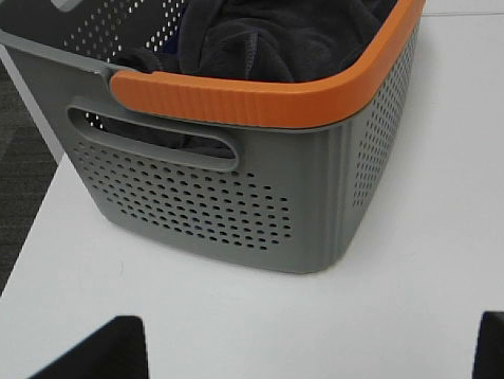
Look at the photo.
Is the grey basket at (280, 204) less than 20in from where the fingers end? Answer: yes
